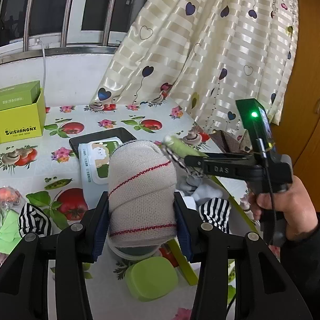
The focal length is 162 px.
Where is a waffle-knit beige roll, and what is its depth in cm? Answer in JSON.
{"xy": [142, 188], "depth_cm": 9.3}
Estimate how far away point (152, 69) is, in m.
0.483
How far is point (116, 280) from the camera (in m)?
0.166
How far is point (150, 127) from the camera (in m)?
0.498
